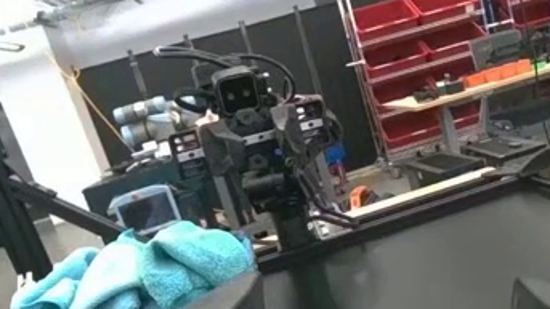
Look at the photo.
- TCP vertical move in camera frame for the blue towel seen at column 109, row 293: down
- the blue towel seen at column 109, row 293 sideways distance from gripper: 21 centimeters left
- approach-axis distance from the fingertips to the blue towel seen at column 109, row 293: 28 centimeters
